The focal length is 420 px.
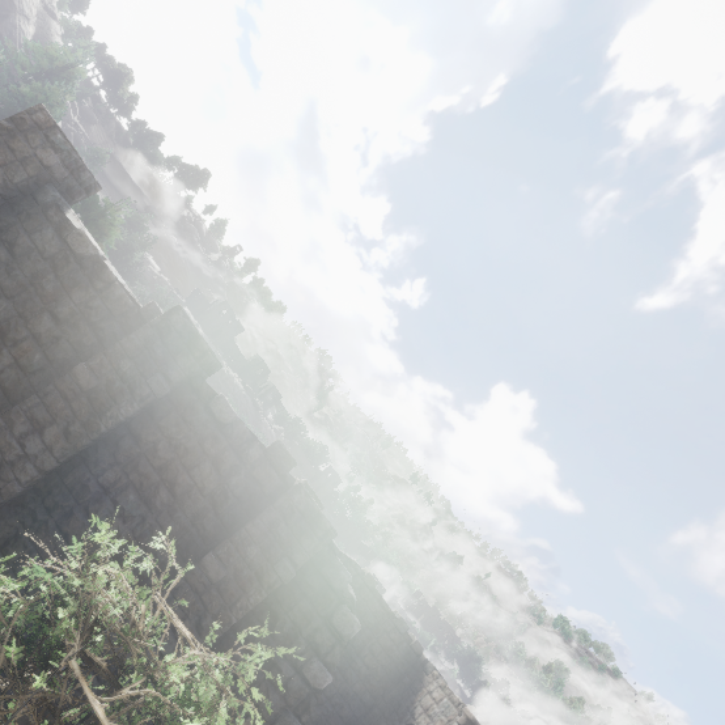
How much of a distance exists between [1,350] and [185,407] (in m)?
3.52

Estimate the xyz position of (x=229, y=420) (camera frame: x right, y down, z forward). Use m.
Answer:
(-2.73, 1.20, 8.37)

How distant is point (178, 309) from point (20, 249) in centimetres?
338

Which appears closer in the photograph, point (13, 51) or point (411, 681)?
point (411, 681)

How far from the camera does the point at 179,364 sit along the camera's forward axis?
8048 mm

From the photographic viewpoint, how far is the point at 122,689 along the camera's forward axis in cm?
214

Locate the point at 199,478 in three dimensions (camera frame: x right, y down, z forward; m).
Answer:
(-3.26, 2.31, 8.09)

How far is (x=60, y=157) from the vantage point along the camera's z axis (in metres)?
8.40

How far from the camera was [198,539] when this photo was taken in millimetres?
7872

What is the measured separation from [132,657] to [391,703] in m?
18.6

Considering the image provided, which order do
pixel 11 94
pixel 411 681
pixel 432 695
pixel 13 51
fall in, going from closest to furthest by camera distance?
1. pixel 432 695
2. pixel 411 681
3. pixel 11 94
4. pixel 13 51

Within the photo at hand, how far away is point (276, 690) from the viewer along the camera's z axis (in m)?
7.67

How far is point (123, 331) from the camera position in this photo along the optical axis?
8.33 m

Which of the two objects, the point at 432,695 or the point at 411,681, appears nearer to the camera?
the point at 432,695

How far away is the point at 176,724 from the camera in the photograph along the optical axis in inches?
89.9

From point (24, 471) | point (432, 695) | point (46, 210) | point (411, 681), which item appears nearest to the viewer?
point (24, 471)

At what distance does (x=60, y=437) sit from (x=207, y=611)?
413 cm

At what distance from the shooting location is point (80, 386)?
299 inches

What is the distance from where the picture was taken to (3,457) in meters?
7.11

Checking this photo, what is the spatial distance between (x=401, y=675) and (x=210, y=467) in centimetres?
1466

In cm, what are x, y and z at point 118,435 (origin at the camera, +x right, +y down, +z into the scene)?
(-477, 142, 793)

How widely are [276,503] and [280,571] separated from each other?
49.5 inches

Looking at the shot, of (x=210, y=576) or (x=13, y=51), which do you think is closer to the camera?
(x=210, y=576)
